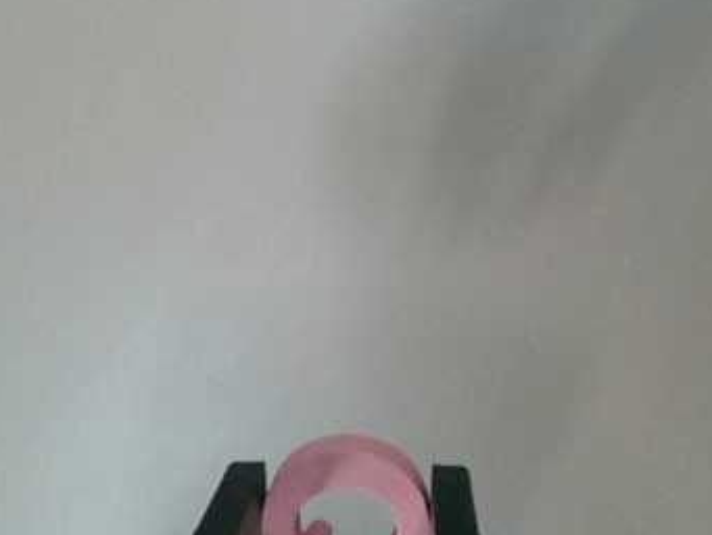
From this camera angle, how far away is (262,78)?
236 mm

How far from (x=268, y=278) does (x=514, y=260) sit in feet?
0.246

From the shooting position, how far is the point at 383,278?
24.6cm

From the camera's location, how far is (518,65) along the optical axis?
0.229 meters

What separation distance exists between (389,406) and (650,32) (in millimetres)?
136

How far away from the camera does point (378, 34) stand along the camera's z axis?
0.755 feet

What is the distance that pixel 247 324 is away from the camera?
0.253 metres

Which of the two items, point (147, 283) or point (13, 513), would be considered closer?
point (147, 283)

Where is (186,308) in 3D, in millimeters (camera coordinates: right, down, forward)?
(-52, 12, 253)

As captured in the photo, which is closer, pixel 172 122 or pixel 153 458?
pixel 172 122

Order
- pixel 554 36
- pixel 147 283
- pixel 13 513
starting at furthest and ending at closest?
pixel 13 513, pixel 147 283, pixel 554 36

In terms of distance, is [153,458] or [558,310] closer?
[558,310]

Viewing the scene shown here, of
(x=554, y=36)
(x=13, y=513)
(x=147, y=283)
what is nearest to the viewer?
(x=554, y=36)

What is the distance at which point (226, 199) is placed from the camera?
244 millimetres

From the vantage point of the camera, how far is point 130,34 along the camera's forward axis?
0.236 metres

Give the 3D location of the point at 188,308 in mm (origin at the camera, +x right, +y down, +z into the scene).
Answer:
(-51, 12, 253)

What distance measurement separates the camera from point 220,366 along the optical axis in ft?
0.841

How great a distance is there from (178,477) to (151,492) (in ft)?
0.035

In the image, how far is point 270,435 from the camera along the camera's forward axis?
0.260 m

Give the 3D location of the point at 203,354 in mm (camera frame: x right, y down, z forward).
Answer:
(-47, 27, 256)

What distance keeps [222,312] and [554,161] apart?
0.110 m

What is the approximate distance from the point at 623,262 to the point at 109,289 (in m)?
0.157

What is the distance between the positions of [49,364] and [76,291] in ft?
0.085
